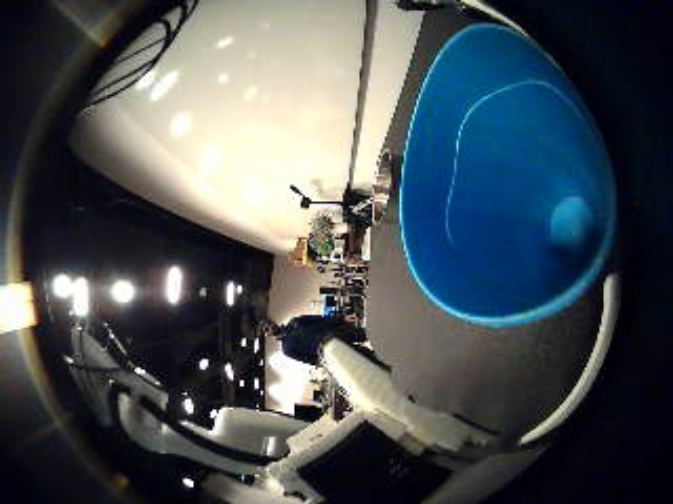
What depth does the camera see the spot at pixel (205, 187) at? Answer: About 129 centimeters
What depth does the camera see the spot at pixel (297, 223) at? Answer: About 226 centimeters
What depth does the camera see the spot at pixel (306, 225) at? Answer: About 236 centimeters
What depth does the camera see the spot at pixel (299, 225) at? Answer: About 235 centimeters
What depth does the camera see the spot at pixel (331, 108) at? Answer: About 57 centimeters
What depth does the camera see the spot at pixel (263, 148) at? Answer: About 84 centimeters
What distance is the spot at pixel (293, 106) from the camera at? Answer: About 56 centimeters
